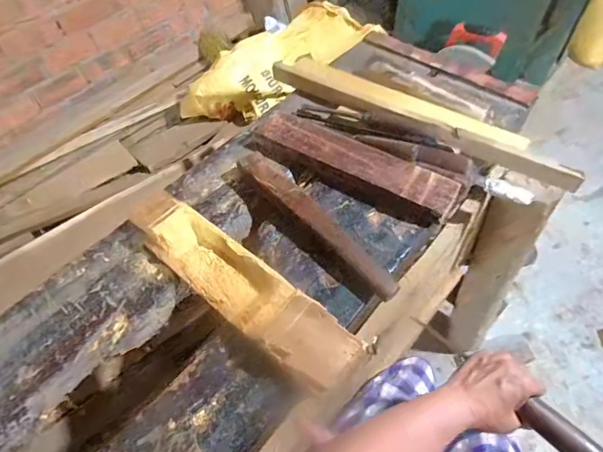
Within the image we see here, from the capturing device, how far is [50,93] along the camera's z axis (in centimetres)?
138.5

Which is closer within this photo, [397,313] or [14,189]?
[397,313]

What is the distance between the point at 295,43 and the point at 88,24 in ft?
2.31

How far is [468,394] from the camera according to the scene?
17.67 inches

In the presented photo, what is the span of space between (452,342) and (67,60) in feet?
4.99

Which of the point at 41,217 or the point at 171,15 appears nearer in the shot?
the point at 41,217

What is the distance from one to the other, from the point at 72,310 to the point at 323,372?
14.45 inches

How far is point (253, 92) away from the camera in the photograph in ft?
4.41

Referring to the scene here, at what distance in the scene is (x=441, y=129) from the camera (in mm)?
714

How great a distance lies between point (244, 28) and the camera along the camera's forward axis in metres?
1.80

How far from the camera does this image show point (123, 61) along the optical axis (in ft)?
5.04

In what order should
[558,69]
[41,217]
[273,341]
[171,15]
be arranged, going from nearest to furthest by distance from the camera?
[273,341] < [41,217] < [171,15] < [558,69]

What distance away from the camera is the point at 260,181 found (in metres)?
0.65

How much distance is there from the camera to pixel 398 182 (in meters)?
0.65

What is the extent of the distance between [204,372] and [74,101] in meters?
1.32

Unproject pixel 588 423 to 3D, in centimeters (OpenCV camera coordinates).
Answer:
(74.7, 51.6, 107.2)

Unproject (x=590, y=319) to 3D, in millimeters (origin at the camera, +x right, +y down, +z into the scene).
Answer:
(861, 279, 1226)

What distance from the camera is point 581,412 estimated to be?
3.551 ft

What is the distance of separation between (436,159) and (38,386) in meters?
0.66

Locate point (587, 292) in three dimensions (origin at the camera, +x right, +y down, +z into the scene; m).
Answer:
(0.898, 0.209, 1.292)

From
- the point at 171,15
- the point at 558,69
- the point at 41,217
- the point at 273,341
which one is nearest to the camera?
the point at 273,341

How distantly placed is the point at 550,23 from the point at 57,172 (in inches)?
76.13

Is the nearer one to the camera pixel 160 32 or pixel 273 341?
pixel 273 341
